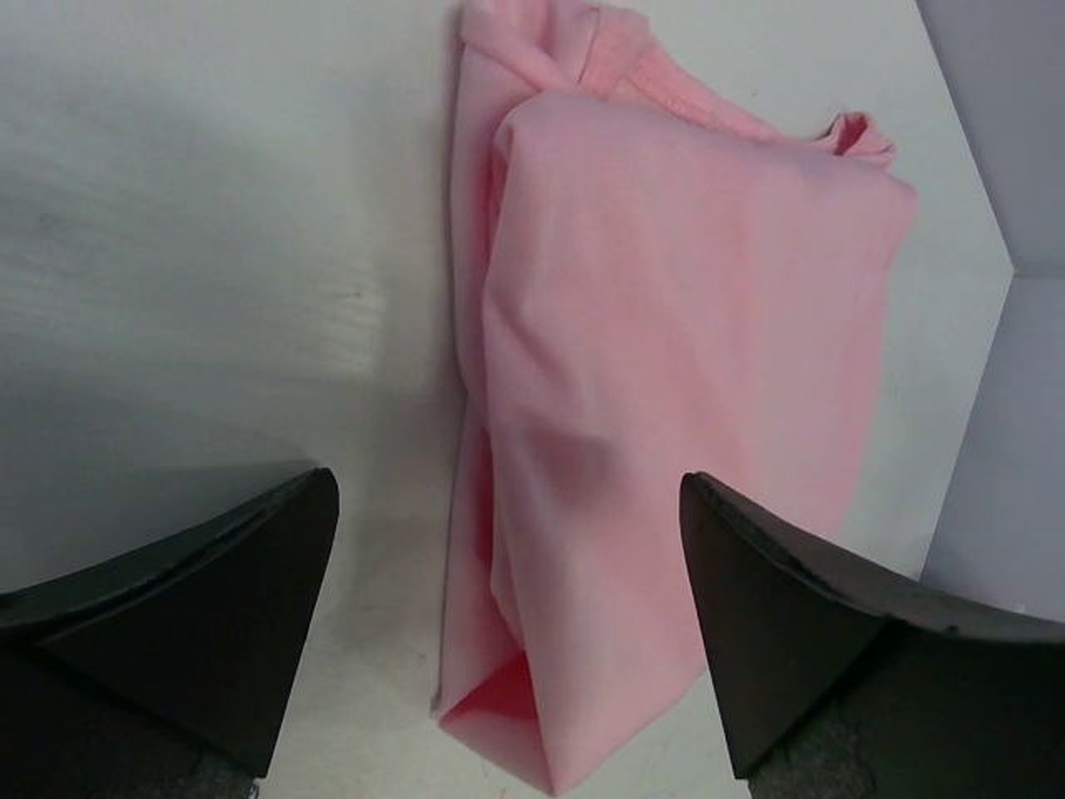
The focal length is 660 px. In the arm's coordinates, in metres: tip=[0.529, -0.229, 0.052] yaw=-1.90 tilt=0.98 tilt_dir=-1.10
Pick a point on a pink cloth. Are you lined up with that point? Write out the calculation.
Pink cloth: at (671, 265)
Where the gripper would land, going straight down: (425, 451)
Offset right in the image ≈ 0.068 m
Offset up in the image ≈ 0.046 m
Image right, in the arm's axes = (cos(yaw), sin(yaw)) = (cos(-1.90), sin(-1.90)) = (-0.323, -0.946)
Image up, in the arm's axes = (-sin(yaw), cos(yaw)) = (0.946, -0.323)
Move = offset right · image right + offset up · image up = 0.068 · (-0.323, -0.946) + 0.046 · (0.946, -0.323) = (0.022, -0.079) m
New position = tip + move = (0.529, -0.229) + (0.022, -0.079) = (0.551, -0.308) m
Distance to move = √(0.022² + (-0.079)²) = 0.082 m
Lined up (within 0.02 m)? 0.082 ≥ 0.02, so no
